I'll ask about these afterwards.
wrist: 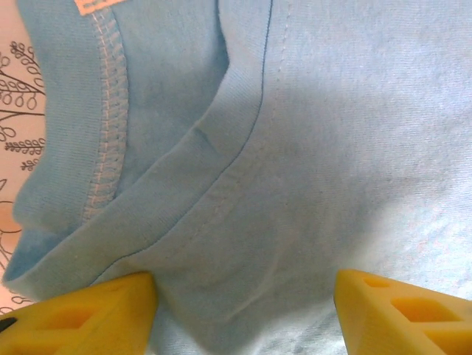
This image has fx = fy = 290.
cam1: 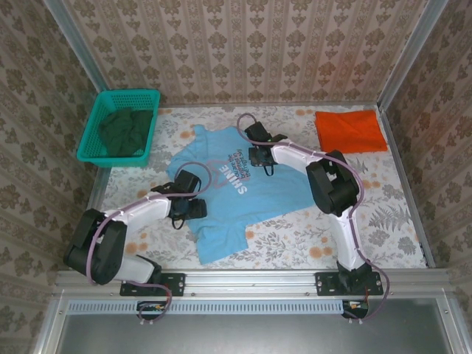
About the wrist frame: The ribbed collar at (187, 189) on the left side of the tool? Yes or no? yes
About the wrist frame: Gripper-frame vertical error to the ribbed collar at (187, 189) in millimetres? up by 30 millimetres
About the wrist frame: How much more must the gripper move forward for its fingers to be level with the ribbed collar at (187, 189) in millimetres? about 9 millimetres
